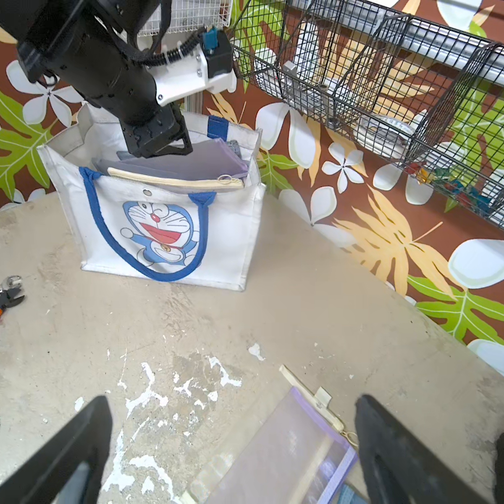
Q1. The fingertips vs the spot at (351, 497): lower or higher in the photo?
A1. Higher.

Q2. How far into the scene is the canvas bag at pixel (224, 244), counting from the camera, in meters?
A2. Approx. 0.475 meters.

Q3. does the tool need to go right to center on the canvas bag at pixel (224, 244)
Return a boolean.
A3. False

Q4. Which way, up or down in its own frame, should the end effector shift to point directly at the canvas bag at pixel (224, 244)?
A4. Down.

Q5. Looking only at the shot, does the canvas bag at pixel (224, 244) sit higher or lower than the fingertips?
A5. Higher.

